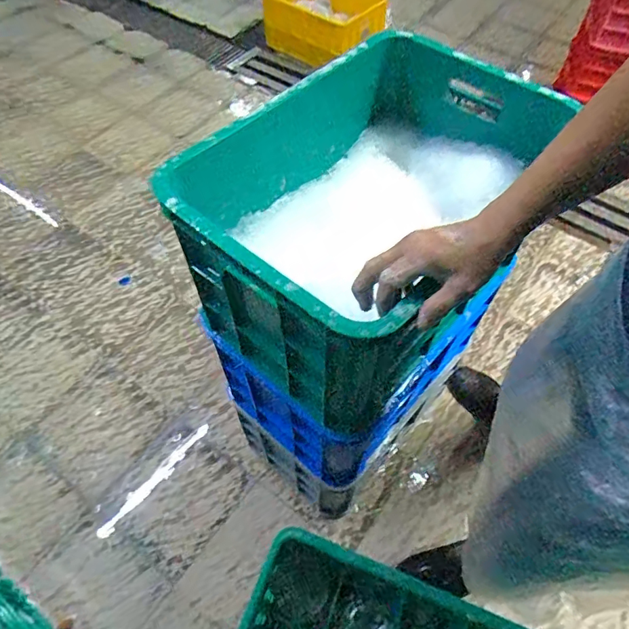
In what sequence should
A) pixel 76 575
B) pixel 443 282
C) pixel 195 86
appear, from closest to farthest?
pixel 443 282 → pixel 76 575 → pixel 195 86

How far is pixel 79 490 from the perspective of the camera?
1.234 metres

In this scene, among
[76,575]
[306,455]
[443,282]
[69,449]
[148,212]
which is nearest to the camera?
[443,282]

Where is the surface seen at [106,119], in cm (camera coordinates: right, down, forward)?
(-93.6, -87.5, 215.9)

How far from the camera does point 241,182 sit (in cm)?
72.2

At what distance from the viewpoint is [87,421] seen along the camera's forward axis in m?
1.352

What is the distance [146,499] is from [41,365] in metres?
0.565

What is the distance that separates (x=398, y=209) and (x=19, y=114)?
1.934m

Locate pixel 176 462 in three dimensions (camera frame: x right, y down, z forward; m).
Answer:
(-0.368, 0.395, 1.282)

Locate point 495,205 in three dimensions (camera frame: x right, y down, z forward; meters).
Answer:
(0.182, -0.109, 0.483)

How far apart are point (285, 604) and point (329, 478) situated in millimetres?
407

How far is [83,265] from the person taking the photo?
1.672 metres

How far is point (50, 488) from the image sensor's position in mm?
1240

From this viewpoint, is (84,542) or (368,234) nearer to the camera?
(368,234)

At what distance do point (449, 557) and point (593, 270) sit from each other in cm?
120.0

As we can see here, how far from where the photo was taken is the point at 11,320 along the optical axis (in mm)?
1538

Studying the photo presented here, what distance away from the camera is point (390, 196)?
0.948 metres

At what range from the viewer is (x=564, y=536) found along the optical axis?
1.908ft

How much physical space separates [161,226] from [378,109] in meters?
1.167

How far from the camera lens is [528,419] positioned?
71.2 centimetres

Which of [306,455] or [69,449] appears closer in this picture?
[306,455]

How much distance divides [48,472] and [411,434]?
0.977m

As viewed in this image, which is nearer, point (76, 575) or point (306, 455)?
point (306, 455)
